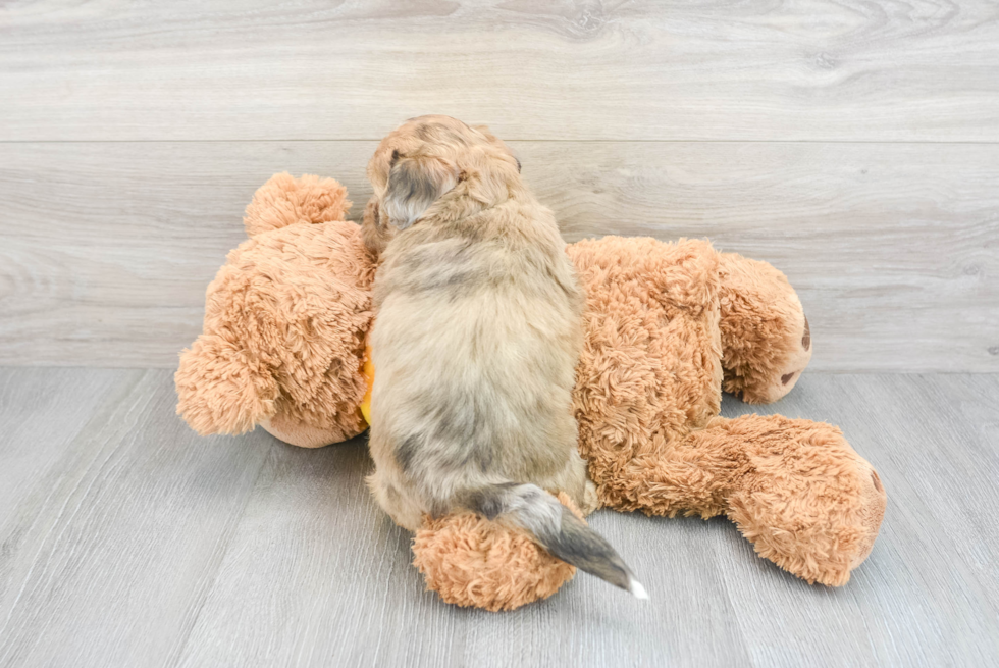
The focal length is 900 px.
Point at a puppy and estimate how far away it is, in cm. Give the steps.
Location: (476, 345)
Edges: (427, 116), (545, 549)
Apparent span = sqrt((545 - 427)^2 + (549 - 116)^2) = 449 px
True span ≈ 26.2 cm
Distance = focal length * true span / apparent span = 900 * 26.2 / 449 = 52.5 cm
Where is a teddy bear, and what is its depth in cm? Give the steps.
Location: (619, 393)
Edges: (206, 311), (874, 469)
Apparent span = sqrt((874 - 206)^2 + (469 - 311)^2) = 686 px
True span ≈ 44.4 cm
Distance = focal length * true span / apparent span = 900 * 44.4 / 686 = 58.3 cm
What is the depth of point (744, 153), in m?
0.652
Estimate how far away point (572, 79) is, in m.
0.629
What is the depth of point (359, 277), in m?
0.608
